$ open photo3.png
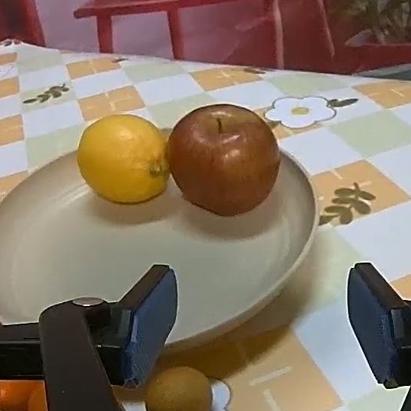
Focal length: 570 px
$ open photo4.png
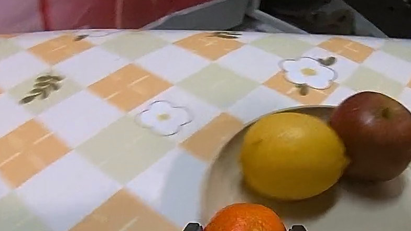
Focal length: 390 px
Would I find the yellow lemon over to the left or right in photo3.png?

left

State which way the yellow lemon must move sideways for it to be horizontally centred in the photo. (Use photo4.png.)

left

